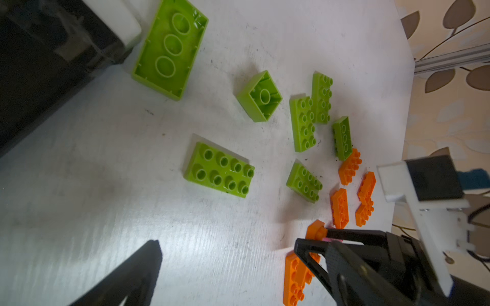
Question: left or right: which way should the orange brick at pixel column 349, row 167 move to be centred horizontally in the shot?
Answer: left

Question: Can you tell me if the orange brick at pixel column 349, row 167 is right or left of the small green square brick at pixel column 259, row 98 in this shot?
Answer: right

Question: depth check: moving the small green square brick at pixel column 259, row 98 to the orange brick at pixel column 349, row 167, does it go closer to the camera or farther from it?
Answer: farther

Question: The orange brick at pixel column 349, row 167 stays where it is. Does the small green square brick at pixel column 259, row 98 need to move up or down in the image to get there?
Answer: down

